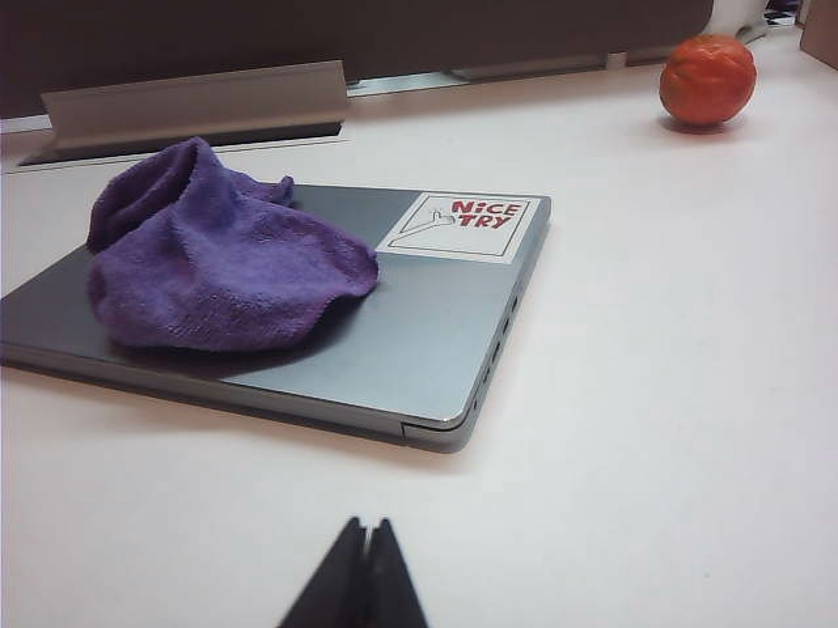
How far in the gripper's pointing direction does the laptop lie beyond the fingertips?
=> 17.4 cm.
